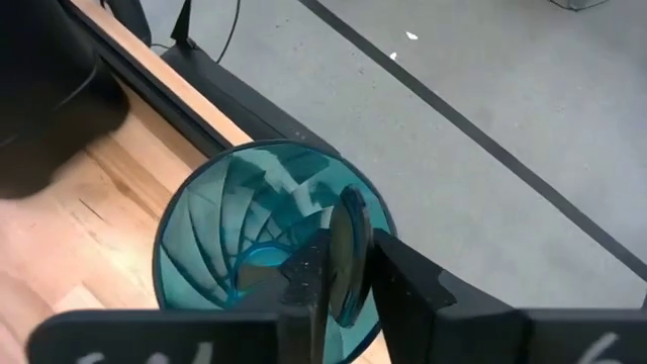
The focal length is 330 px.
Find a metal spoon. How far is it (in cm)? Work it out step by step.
Location: (346, 254)
Edges: (351, 185), (351, 327)
Size in the image = 327 - 185 = 142 px
Real size ≈ 4.5 cm
Distance from the camera = focal length * real size / size in the image = 330 * 4.5 / 142 = 10.5 cm
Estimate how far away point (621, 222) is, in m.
1.466
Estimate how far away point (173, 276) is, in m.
0.122
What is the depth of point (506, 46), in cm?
170.7
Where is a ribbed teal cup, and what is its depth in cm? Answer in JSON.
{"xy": [265, 238], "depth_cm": 13.7}
